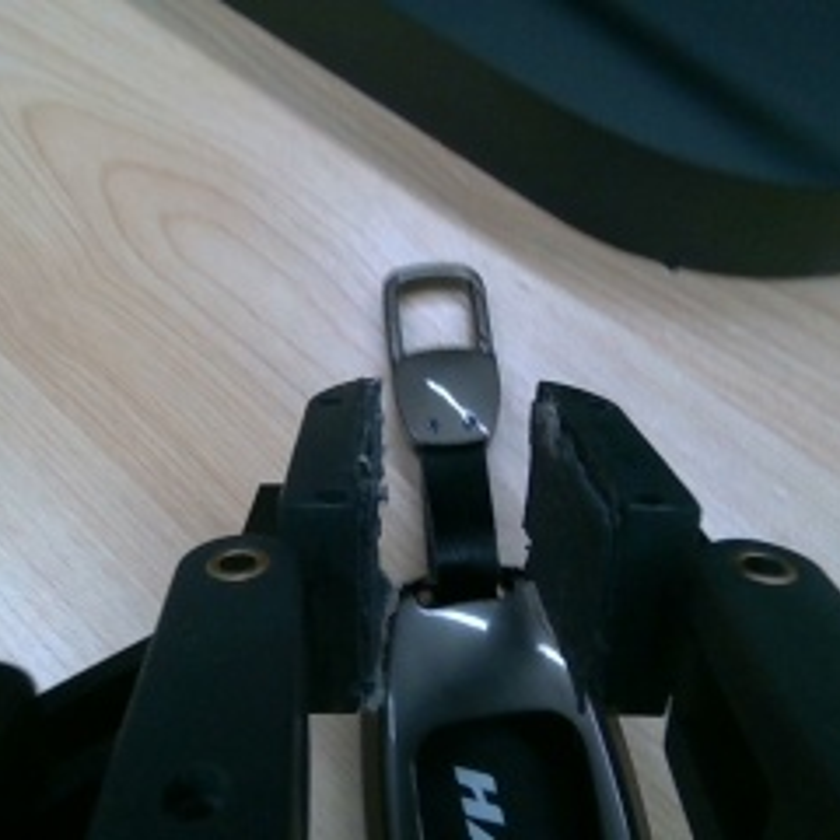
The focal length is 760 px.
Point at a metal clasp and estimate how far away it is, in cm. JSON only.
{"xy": [442, 376], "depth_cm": 14.7}
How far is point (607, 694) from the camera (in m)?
0.08
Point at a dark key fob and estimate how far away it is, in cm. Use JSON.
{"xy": [495, 757], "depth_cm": 10.2}
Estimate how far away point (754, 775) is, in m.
0.06
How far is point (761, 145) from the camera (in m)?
0.18
